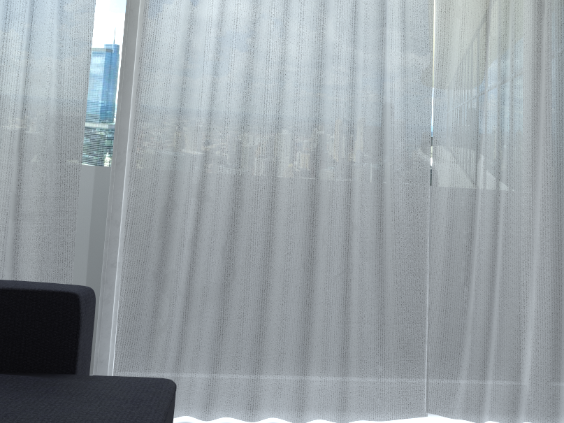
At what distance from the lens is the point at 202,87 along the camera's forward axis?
2299mm

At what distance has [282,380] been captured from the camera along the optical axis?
229 centimetres

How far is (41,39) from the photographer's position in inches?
89.3

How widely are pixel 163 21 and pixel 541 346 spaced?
1.87 meters

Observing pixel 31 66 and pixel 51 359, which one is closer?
pixel 51 359

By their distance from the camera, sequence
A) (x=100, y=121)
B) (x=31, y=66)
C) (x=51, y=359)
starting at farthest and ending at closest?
(x=100, y=121) → (x=31, y=66) → (x=51, y=359)

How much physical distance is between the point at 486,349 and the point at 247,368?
88 centimetres

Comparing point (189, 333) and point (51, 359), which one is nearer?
point (51, 359)

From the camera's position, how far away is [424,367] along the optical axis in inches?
90.8

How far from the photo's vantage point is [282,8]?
2.29 m

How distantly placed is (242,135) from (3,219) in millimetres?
908

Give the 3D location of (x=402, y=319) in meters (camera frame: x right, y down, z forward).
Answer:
(0.45, 0.40, 2.31)

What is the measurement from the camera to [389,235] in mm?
2311

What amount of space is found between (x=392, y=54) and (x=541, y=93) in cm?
60

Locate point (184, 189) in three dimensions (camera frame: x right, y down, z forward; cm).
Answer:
(-35, -8, 227)

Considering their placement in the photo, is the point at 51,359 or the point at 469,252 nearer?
the point at 51,359

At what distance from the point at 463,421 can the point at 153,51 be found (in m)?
1.81

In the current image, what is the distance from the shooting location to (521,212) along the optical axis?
2338 millimetres

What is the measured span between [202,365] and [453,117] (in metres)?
1.32

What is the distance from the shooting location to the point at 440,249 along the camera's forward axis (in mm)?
2336

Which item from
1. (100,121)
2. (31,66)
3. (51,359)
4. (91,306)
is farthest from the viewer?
(100,121)

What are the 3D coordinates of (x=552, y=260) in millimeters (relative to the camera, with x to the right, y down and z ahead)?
(1036, 187, 2351)

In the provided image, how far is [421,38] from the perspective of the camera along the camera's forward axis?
2335 millimetres
